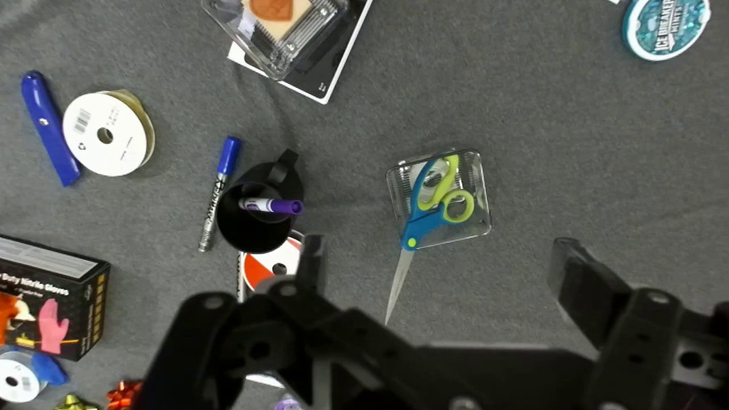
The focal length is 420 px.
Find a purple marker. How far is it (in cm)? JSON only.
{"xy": [272, 205], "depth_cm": 42.0}
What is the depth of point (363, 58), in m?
0.477
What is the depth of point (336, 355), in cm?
8.7
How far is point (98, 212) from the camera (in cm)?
54.8
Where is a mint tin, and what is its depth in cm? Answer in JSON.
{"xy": [663, 28], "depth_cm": 44.3}
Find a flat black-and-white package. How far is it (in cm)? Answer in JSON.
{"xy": [312, 81], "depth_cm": 46.9}
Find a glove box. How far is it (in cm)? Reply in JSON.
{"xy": [86, 307], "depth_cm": 54.4}
